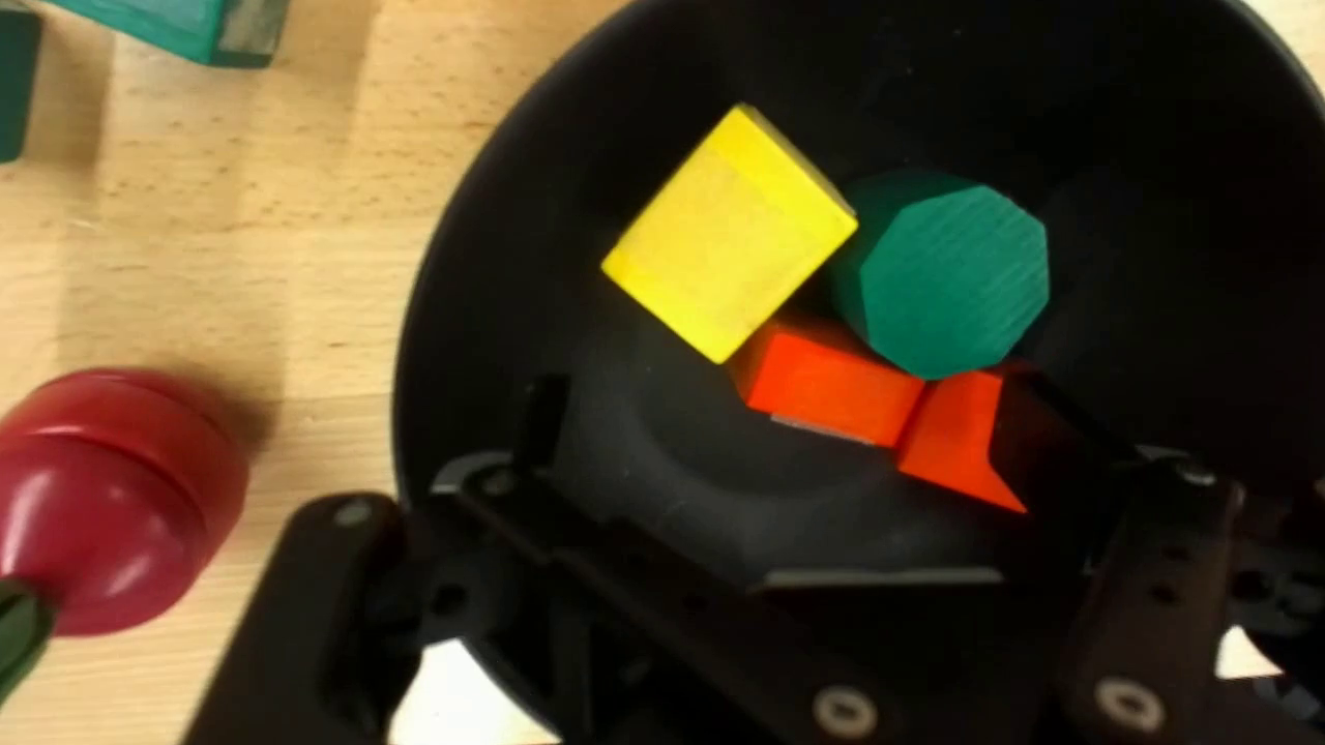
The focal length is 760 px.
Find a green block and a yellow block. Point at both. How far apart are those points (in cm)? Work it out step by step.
Green block: pixel (958, 280), depth ≈ 15.0 cm
Yellow block: pixel (730, 234), depth ≈ 14.4 cm
Difference in the image plane ≈ 4.6 cm
Depth difference = 15.0 - 14.4 = 0.6 cm
Straight-line distance = √(difference in the image plane² + depth difference²) = √(4.6² + 0.6²) = 4.6 cm
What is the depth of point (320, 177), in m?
0.17
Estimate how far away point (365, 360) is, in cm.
19.0
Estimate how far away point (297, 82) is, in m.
0.17
